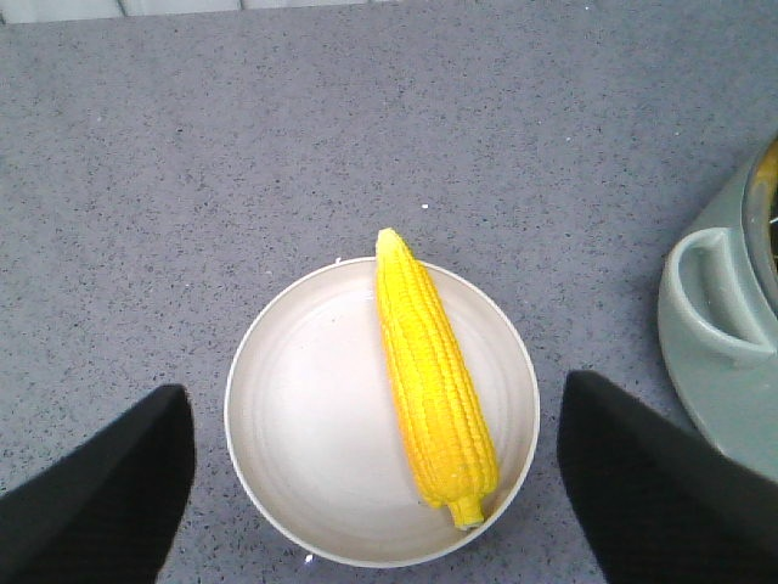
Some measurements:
Query: relative position of the white plate located at x=314, y=443 wrt fingertips in gripper coords
Result: left 3.5cm, down 17.3cm and forward 21.4cm
Query: relative position of the cob located at x=450, y=449 wrt fingertips in gripper coords
Result: right 4.5cm, down 14.6cm and forward 17.4cm
